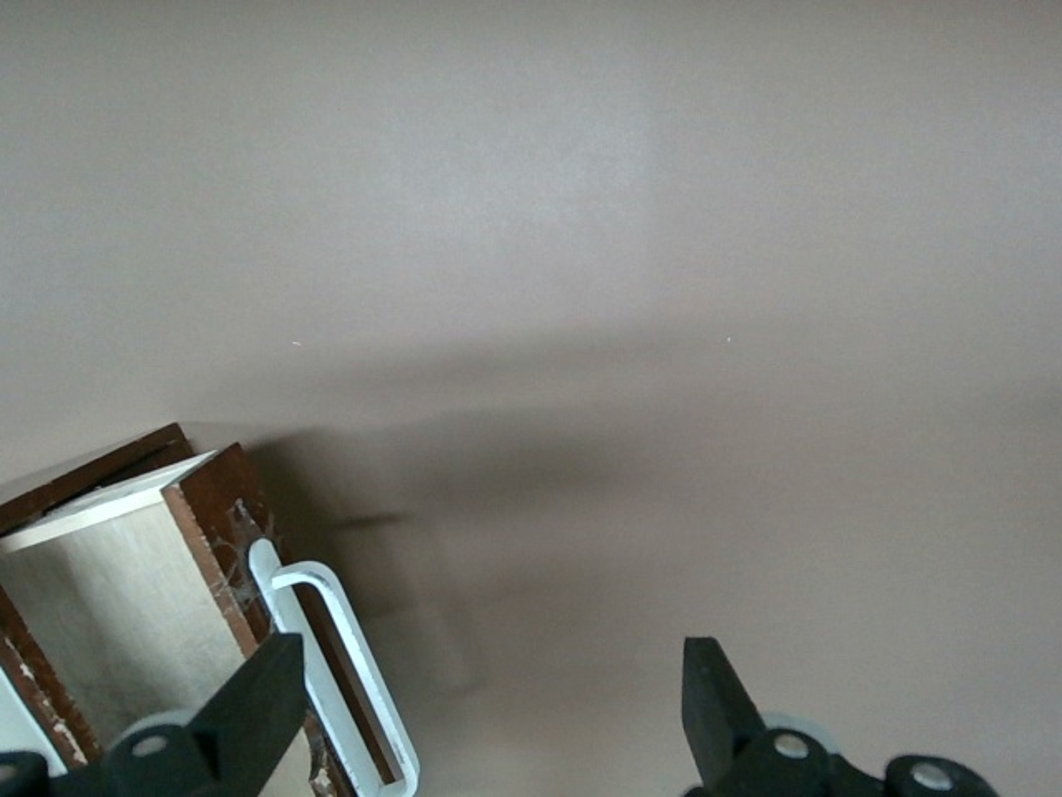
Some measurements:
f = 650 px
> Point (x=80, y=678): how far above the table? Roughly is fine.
13 cm
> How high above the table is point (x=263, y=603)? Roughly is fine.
17 cm
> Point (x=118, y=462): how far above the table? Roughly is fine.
8 cm
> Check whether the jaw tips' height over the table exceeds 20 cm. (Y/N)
Y
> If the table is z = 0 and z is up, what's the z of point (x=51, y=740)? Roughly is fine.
21 cm
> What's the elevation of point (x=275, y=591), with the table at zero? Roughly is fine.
16 cm
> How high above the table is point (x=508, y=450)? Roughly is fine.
0 cm
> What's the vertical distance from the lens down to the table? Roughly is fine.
49 cm
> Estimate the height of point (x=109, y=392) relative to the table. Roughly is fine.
0 cm
